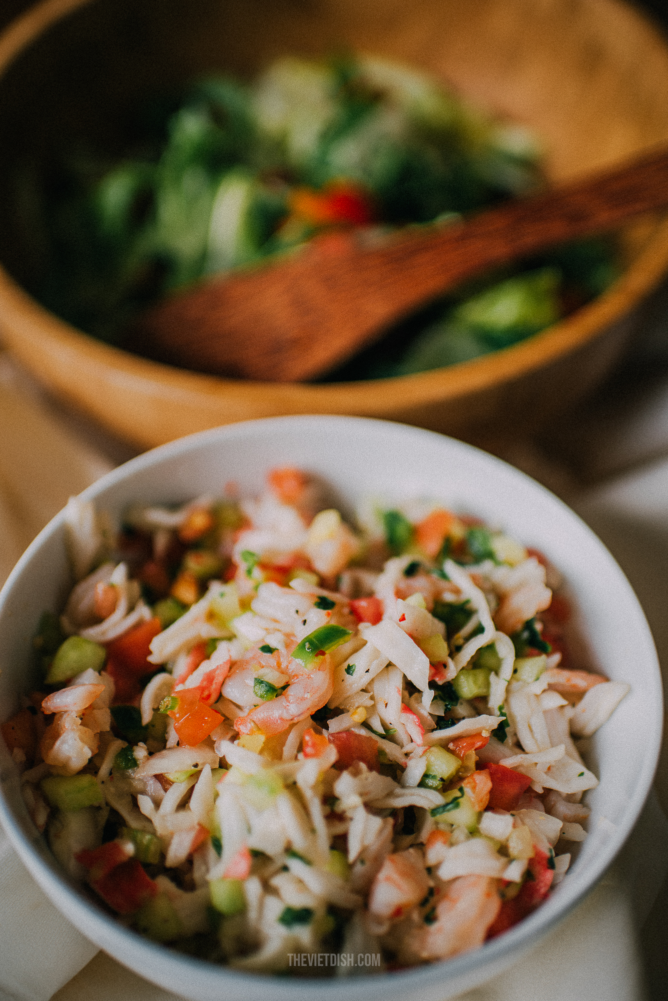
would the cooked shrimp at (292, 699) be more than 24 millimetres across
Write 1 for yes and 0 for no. 0
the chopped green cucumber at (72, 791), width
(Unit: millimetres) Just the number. 8
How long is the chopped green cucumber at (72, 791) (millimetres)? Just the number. 15
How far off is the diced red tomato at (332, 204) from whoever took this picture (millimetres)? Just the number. 430
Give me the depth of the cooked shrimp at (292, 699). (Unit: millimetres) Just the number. 248
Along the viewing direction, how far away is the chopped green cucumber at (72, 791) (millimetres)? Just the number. 243
